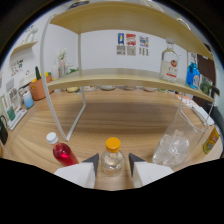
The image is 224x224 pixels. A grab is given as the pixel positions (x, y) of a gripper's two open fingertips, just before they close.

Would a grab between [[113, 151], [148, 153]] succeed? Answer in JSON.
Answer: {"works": false, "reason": "finger_hits_object"}

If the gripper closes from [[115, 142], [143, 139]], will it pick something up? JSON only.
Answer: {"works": false, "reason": "finger_hits_object"}

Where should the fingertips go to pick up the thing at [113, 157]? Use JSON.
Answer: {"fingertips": [[98, 143], [127, 168]]}

